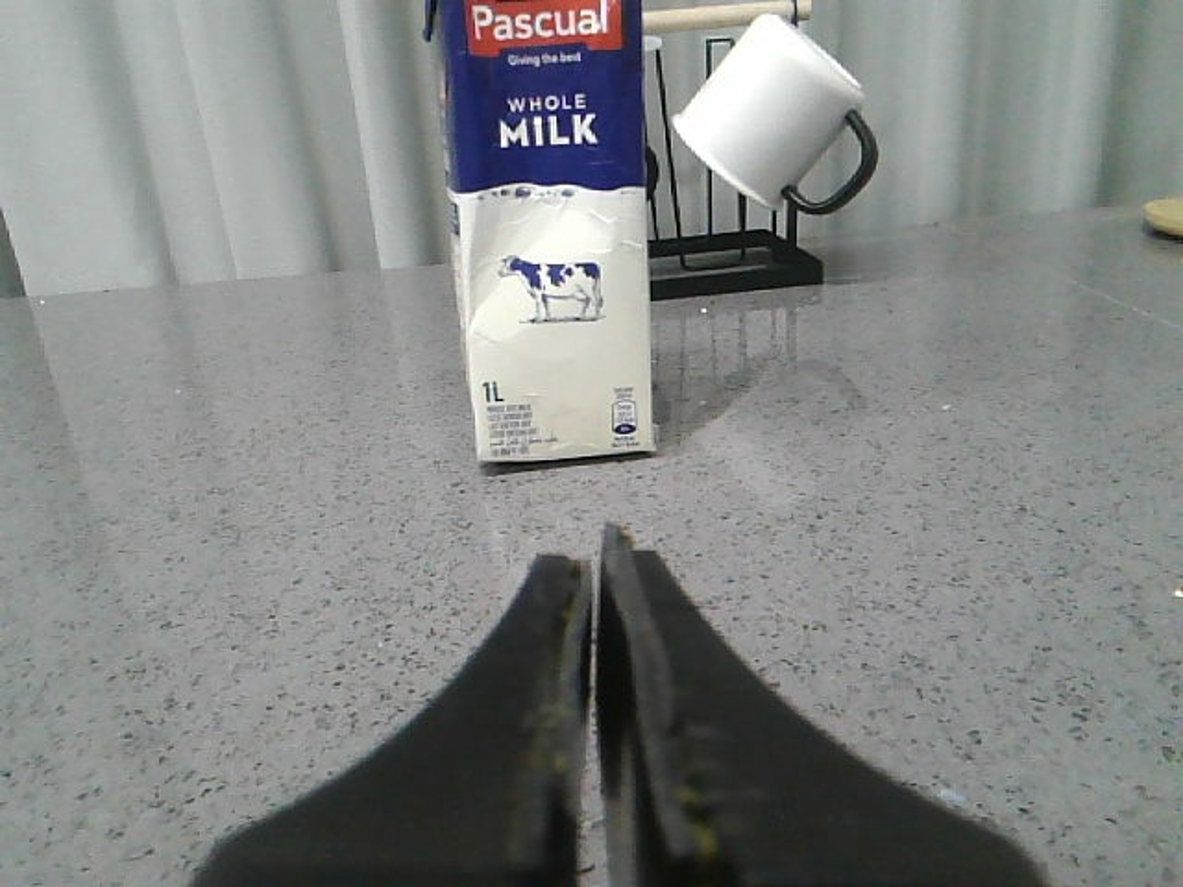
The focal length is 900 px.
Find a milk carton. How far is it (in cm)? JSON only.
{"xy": [544, 115], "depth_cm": 32.4}
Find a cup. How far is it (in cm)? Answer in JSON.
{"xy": [773, 106], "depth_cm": 53.8}
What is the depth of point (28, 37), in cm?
67.4
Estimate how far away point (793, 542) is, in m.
0.304
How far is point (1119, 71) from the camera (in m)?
0.746
